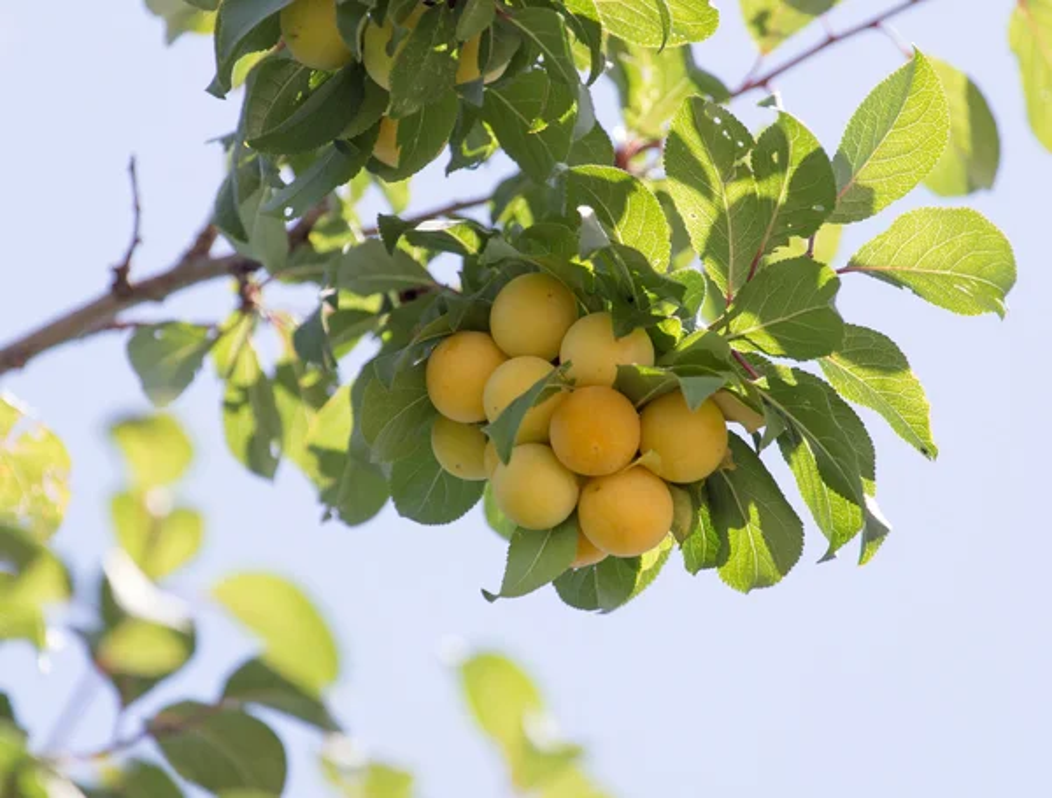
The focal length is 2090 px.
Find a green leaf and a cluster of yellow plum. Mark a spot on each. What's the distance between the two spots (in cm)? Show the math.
Green leaf: pixel (716, 190), depth ≈ 65.7 cm
Cluster of yellow plum: pixel (570, 421), depth ≈ 61.6 cm
Difference in the image plane ≈ 8.6 cm
Depth difference = 65.7 - 61.6 = 4.1 cm
Distance = √(difference in the image plane² + depth difference²) = √(8.6² + 4.1²) = 9.5 cm
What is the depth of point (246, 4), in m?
0.624
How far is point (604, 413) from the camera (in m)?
0.614
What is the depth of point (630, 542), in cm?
61.8
